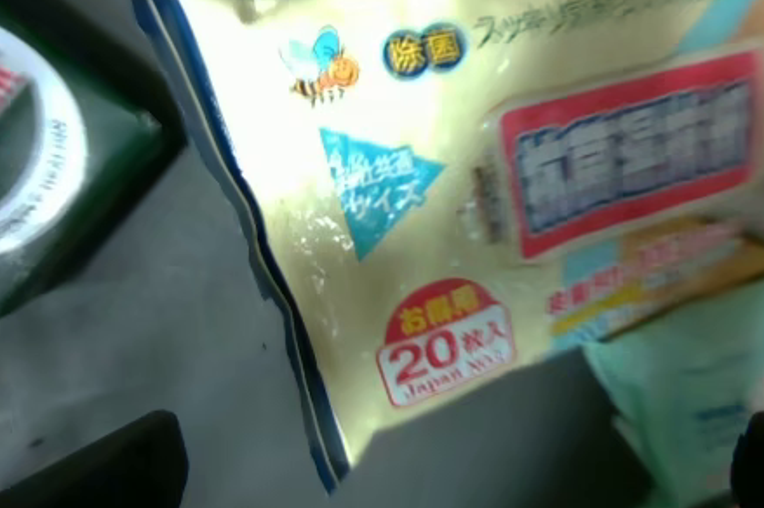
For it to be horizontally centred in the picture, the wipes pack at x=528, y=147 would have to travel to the left.
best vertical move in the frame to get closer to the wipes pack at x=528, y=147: up
